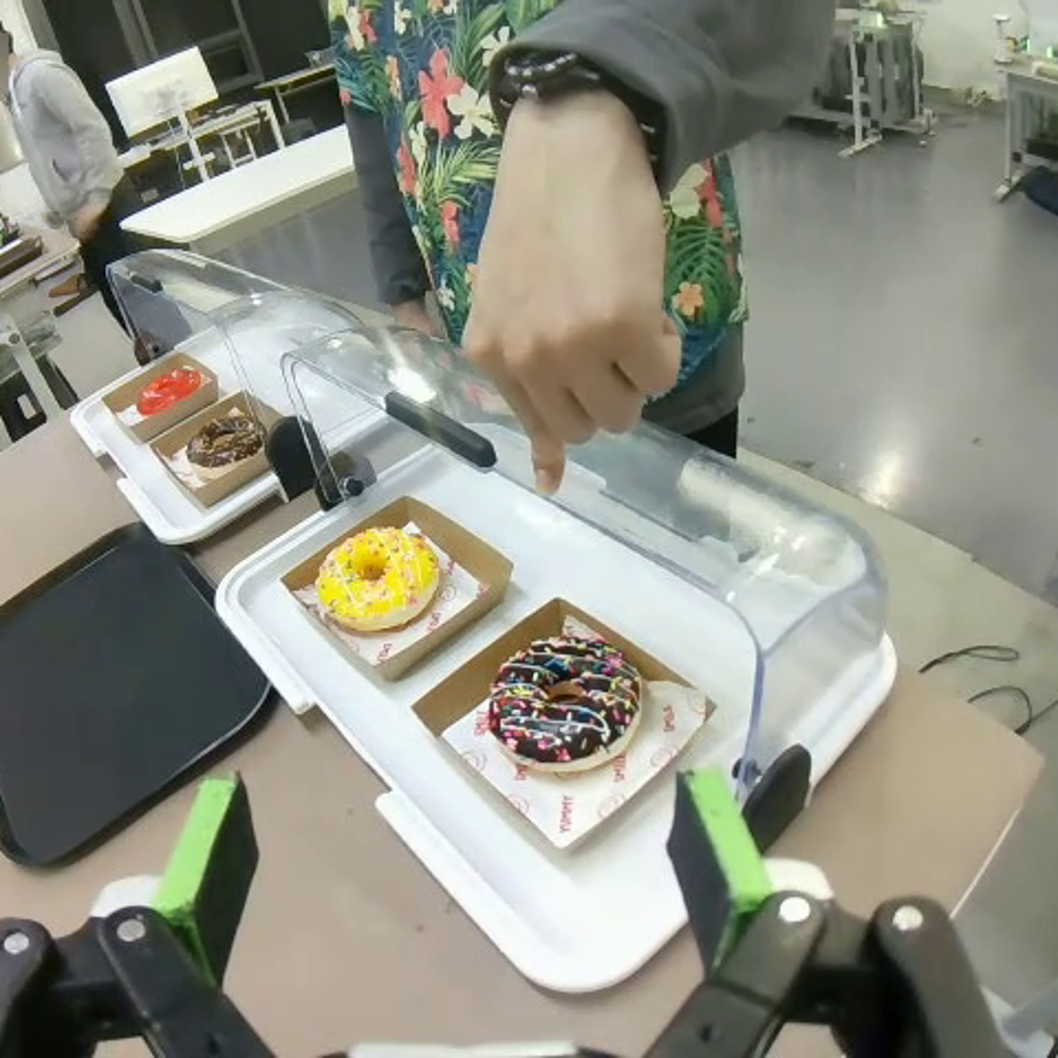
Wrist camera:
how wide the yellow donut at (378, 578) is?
93 millimetres
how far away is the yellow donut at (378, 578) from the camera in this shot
625 millimetres
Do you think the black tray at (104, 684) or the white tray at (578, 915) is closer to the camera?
the white tray
